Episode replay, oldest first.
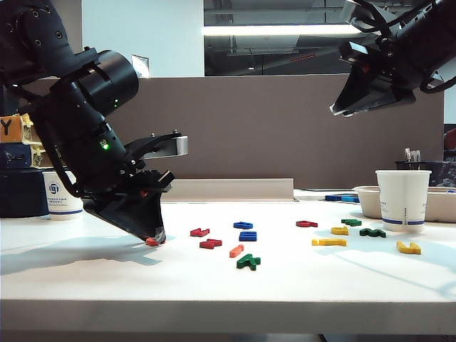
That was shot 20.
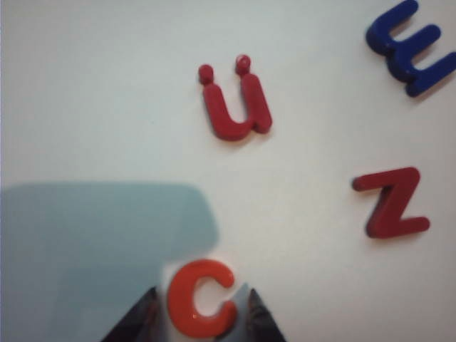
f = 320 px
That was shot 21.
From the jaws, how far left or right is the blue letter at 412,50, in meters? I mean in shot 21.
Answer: right: 0.075 m
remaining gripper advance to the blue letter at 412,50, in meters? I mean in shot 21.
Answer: 0.064 m
